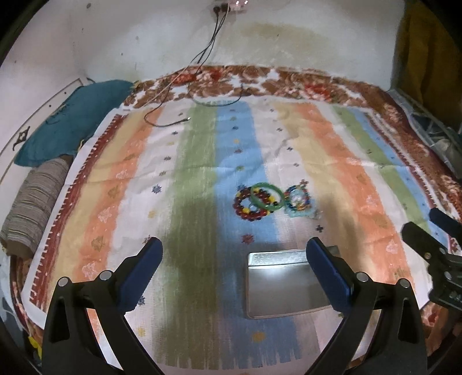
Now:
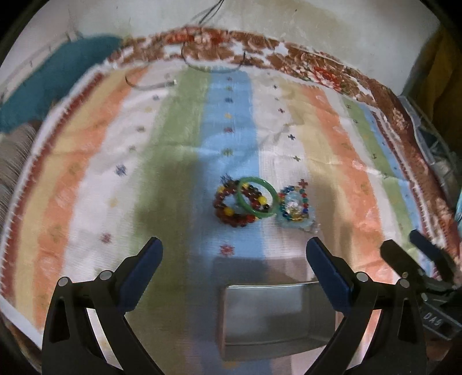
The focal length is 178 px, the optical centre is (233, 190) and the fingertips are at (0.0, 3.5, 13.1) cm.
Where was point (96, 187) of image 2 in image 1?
[136, 203]
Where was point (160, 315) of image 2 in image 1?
[195, 295]
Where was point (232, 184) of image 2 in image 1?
[246, 190]
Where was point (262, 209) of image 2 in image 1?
[272, 205]
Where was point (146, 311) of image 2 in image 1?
[183, 292]
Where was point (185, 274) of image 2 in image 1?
[215, 260]
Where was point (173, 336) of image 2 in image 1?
[207, 312]
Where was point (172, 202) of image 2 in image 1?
[201, 208]
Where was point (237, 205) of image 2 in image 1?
[252, 205]
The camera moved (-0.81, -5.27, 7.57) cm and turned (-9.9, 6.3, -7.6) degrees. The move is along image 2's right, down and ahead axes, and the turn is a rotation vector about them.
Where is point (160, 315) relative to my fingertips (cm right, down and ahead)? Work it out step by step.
Same point in image 1: (195, 295)
Lens distortion: too large to triangulate
Depth ≈ 17.5 cm
Right of the camera ≈ -9.6 cm
Down from the camera ≈ 16.4 cm
From the fingertips = (right, down, depth) − fingertips = (-9.6, 16.4, 17.5) − (0.0, 3.5, 13.1) = (-9.6, 12.9, 4.4) cm
Between the fingers? no
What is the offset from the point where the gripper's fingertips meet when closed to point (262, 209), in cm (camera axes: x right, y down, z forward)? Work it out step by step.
Same point in image 1: (272, 205)
Lens distortion: small
Corrected for the turn = (272, 205) rotated by (9.9, -6.3, 7.6) degrees = (252, 178)
Disparity in y = 178 − 209 = -31 px
Pixels from centre = 178 − 190 = -12 px
Depth = (focal length × move down − pixels from centre × move ahead) / disparity = (178 × (-5.27) − (-12) × 7.57) / (-31) = (-938.06 − (-90.84)) / (-31) = -847.22 / (-31) = 27.3 cm
Right of the camera = (x − centre x) × depth / focal length = (262 − 233) × 27.3 / 178 = 4.4 cm
Down from the camera = (y − centre y) × depth / focal length = (209 − 190) × 27.3 / 178 = 2.9 cm
From the fingertips = (right, down, depth) − fingertips = (4.4, 2.9, 27.3) − (0.0, 3.5, 13.1) = (4.4, -0.6, 14.2) cm
Between the fingers? no
